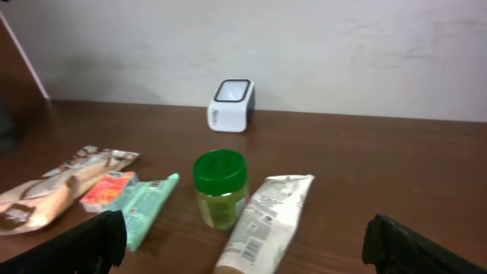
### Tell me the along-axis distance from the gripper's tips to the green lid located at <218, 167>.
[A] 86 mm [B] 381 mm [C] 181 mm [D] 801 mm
[C] 181 mm

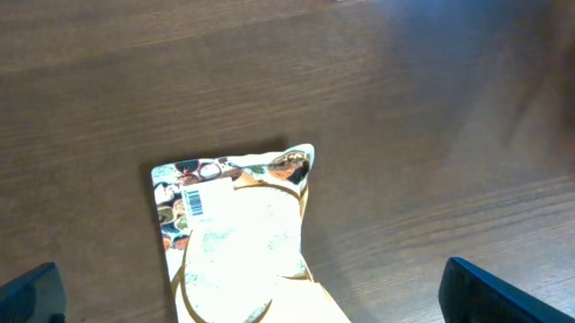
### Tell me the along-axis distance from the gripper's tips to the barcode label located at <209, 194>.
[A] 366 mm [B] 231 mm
[B] 231 mm

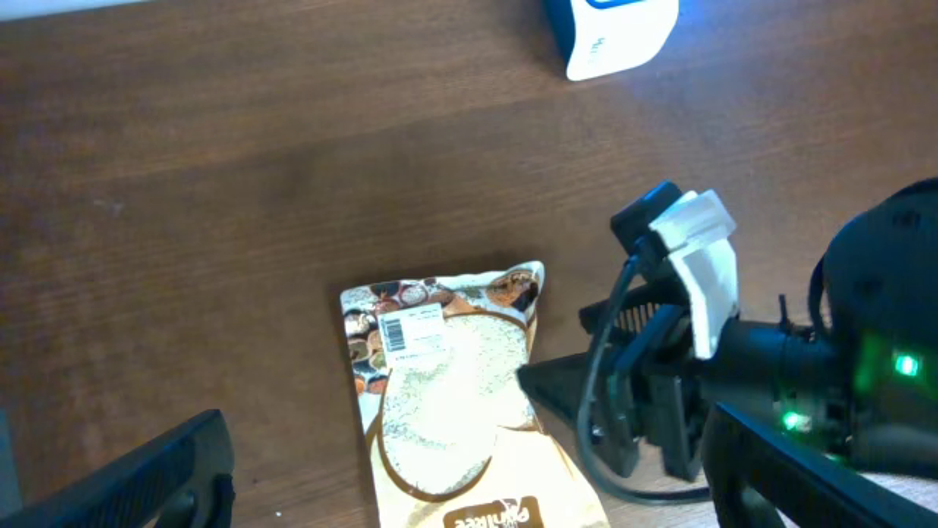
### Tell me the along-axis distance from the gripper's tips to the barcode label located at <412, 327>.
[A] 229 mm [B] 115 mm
[A] 229 mm

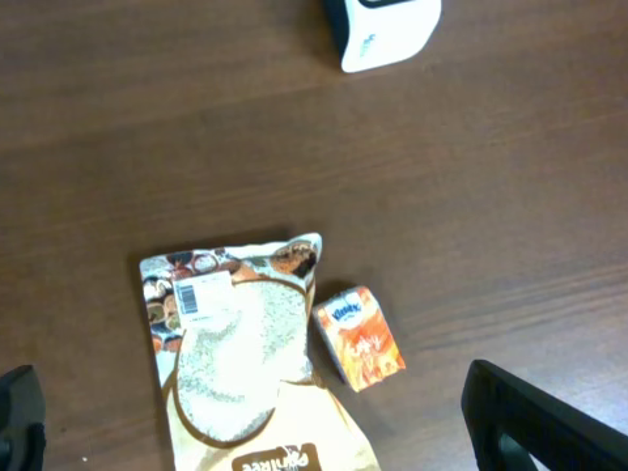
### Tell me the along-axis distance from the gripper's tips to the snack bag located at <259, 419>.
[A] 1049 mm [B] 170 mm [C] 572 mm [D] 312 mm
[B] 170 mm

